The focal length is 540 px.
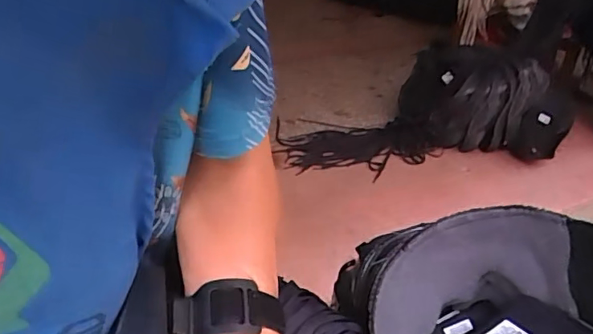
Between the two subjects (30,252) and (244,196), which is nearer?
(30,252)

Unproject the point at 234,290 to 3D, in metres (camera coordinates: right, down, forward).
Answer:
(-0.037, 0.072, 0.314)

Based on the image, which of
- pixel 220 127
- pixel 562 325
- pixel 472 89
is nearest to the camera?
pixel 220 127

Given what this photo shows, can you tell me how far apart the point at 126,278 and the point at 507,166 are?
1246mm

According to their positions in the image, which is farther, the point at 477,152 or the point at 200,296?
the point at 477,152

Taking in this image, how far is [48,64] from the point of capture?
0.22 metres

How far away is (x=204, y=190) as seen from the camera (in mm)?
352

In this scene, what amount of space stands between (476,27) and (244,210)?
1.74 meters

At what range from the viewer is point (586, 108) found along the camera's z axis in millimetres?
1734

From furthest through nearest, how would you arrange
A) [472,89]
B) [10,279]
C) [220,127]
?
[472,89] > [220,127] > [10,279]

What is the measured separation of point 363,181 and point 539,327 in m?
0.88

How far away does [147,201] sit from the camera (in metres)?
0.32

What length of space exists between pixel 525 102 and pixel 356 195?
53.0cm

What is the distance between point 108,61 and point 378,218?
38.26 inches

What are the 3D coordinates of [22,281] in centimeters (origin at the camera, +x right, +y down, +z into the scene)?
(-11.6, 4.8, 22.7)

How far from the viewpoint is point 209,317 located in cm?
30.6

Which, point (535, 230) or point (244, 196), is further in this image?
point (535, 230)

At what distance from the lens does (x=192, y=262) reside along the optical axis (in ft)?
1.10

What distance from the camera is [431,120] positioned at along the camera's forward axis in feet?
4.70

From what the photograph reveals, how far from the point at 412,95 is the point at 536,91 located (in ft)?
1.03

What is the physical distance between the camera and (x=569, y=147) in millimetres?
1635

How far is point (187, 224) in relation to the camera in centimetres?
34.7

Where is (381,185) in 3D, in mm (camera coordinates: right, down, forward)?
(200, 45, 1264)
